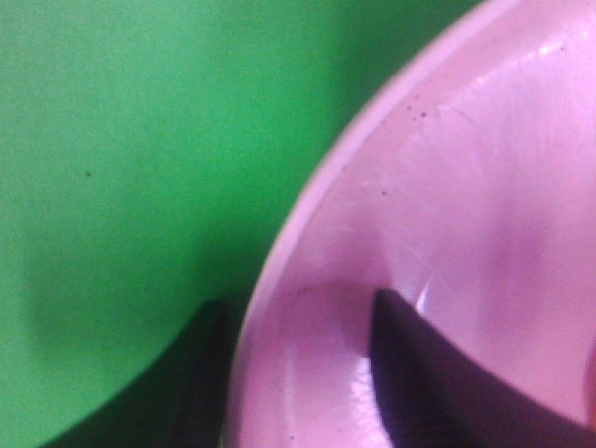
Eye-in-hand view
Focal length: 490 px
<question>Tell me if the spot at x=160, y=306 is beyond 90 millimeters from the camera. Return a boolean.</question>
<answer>True</answer>
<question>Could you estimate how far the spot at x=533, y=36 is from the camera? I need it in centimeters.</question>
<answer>10.8 centimeters.</answer>
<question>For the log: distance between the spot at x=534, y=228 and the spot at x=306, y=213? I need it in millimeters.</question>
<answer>55 millimeters.</answer>
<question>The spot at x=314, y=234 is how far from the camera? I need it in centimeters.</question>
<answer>11.2 centimeters.</answer>
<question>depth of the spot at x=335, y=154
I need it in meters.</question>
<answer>0.111 meters.</answer>
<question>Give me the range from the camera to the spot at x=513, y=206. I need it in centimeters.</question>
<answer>11.7 centimeters.</answer>
